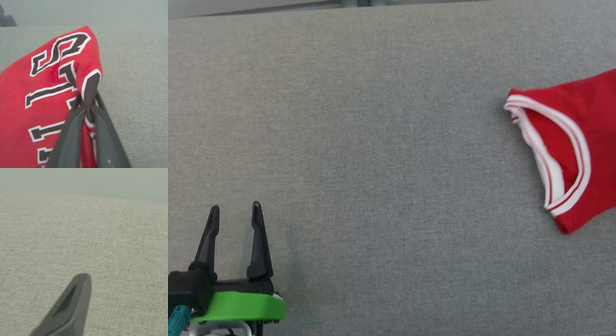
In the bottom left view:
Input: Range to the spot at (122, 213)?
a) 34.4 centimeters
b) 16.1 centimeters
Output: a)
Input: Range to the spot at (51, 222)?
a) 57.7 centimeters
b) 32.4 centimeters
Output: b)
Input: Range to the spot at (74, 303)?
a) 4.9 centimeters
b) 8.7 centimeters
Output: b)
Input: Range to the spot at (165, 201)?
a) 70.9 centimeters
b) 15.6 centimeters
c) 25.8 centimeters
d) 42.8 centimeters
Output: a)
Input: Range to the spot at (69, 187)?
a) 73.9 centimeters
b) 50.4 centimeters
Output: a)
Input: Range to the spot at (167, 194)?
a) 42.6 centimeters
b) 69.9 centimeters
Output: b)
